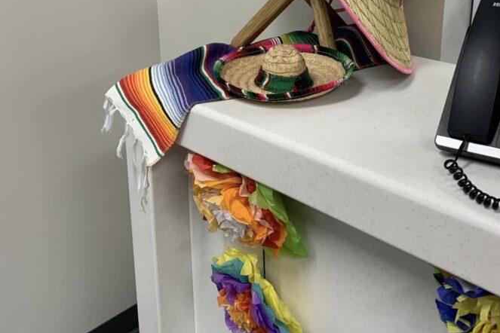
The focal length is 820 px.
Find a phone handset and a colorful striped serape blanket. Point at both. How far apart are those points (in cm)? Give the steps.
Phone handset: pixel (486, 65), depth ≈ 107.5 cm
Colorful striped serape blanket: pixel (195, 85), depth ≈ 131.2 cm
Offset across the image ≈ 40.8 cm
Depth offset = 131.2 − 107.5 = 23.7 cm
Total distance = √(offset across the image² + depth offset²) = √(40.8² + 23.7²) = 47.2 cm
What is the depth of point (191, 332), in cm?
148.9
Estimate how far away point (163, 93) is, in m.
1.302
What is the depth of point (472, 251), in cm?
98.2
